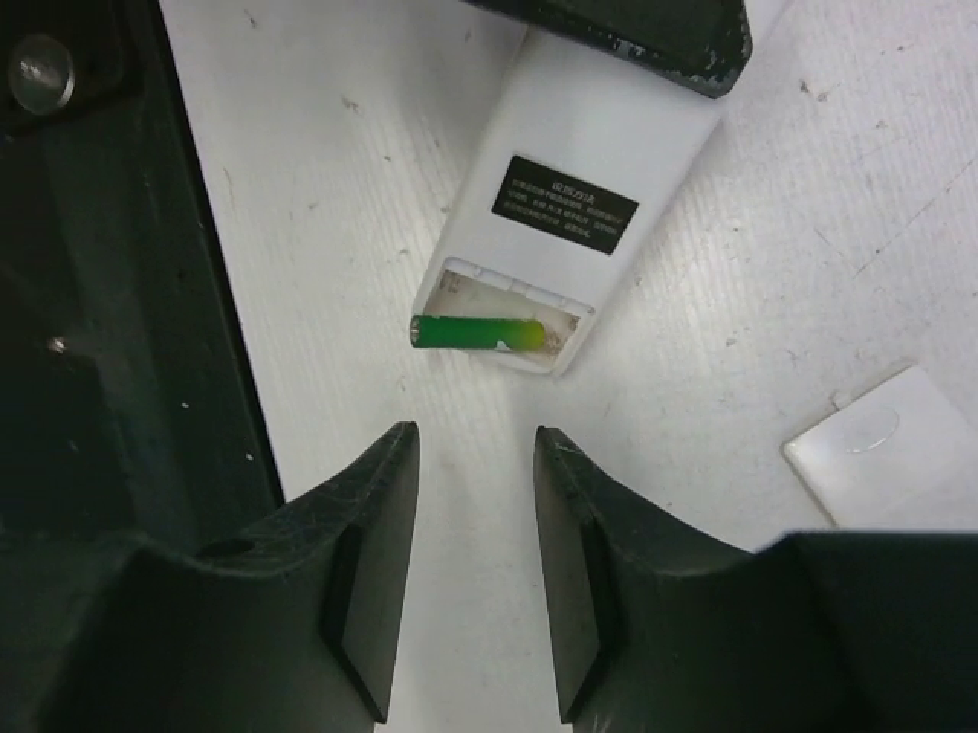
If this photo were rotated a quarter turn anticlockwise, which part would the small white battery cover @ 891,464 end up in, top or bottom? top
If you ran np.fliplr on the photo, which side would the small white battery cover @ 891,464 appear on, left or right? left
